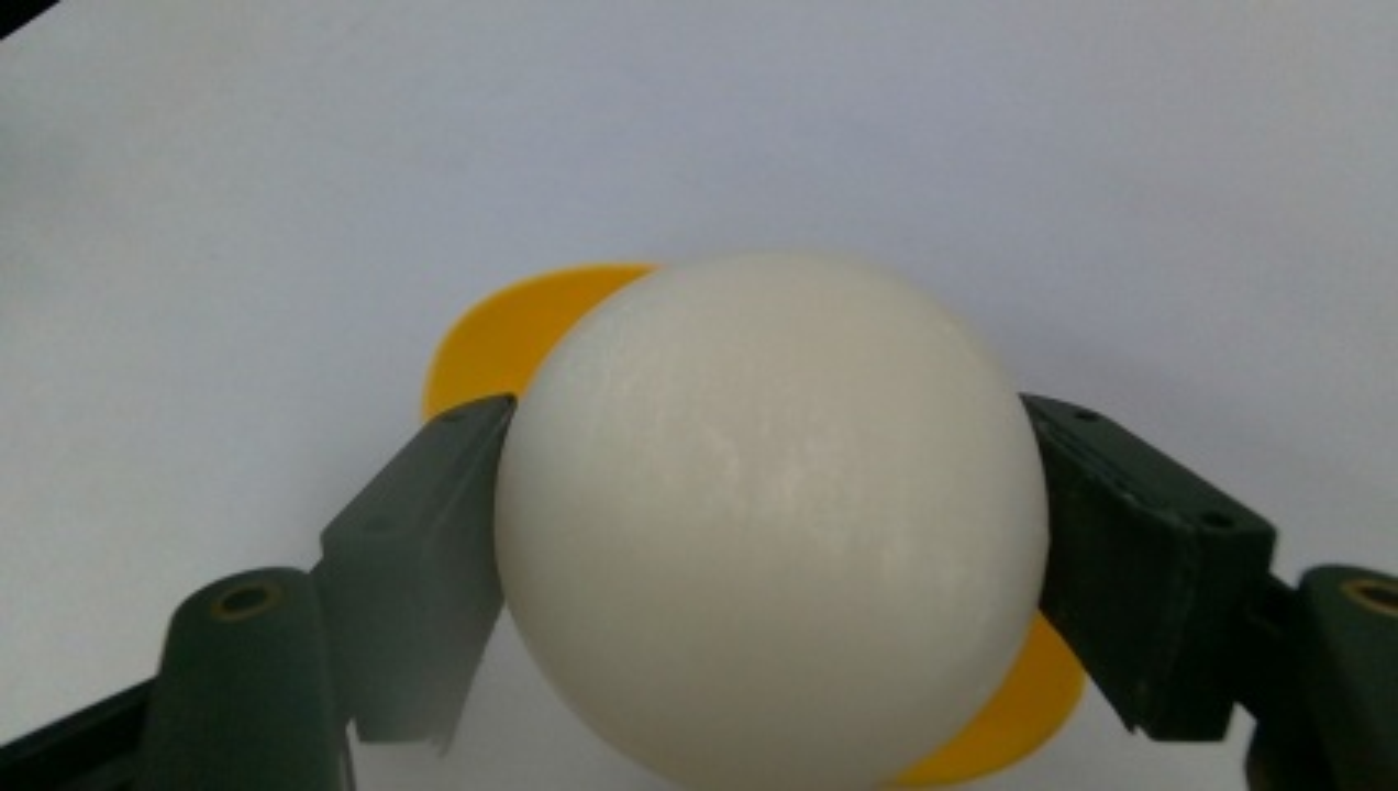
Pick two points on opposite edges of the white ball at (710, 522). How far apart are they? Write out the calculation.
Physical span ≈ 6.2 cm
Edges: (496, 522), (1046, 522)
Span in pixels = 1046 - 496 = 550 px
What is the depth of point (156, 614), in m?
0.194
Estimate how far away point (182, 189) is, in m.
0.263
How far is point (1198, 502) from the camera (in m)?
0.069
